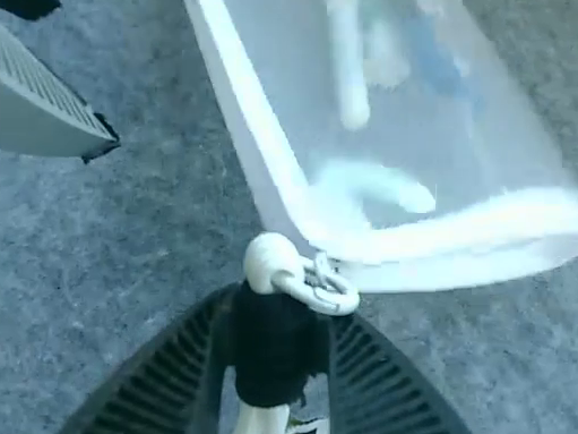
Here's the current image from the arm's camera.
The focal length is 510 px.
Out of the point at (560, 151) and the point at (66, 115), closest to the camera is the point at (66, 115).
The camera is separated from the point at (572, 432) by 192 mm.
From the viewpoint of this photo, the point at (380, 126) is 222 mm away.
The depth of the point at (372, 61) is 237 mm.
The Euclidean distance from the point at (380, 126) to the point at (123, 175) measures 112 mm.
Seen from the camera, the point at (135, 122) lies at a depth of 227 mm.
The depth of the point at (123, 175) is 217 mm.
